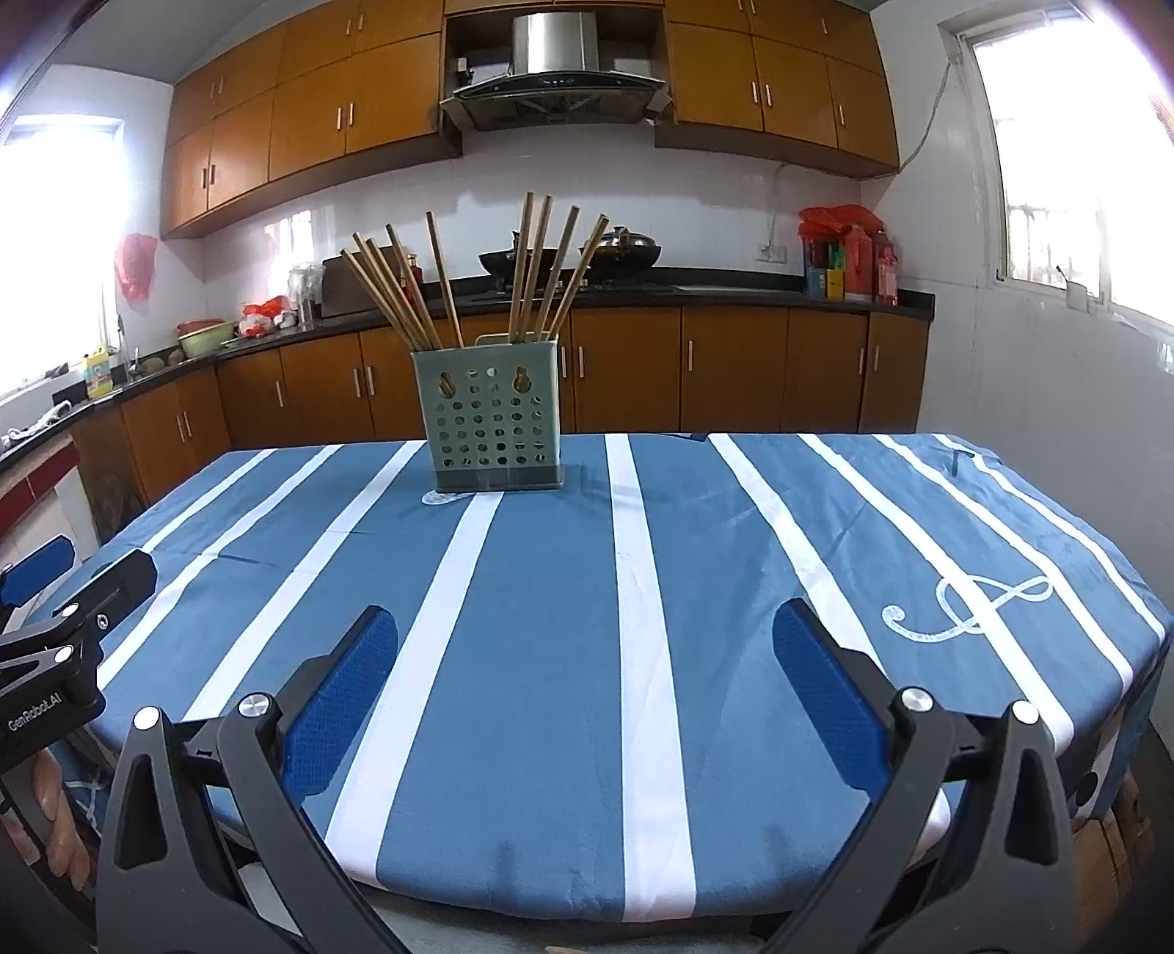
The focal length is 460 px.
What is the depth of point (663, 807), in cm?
15.6
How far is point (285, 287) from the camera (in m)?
1.796
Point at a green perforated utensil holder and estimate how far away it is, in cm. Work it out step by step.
Position in the image: (486, 398)
Edges: (423, 417), (558, 410)
Size in the image = √((558 - 423)² + (417 - 410)²) = 135 px
True size ≈ 12.8 cm
Distance = focal length × true size / size in the image = 460 × 12.8 / 135 = 43.6 cm
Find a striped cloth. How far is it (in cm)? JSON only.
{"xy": [588, 733], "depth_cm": 19.6}
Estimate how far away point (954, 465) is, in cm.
45.0
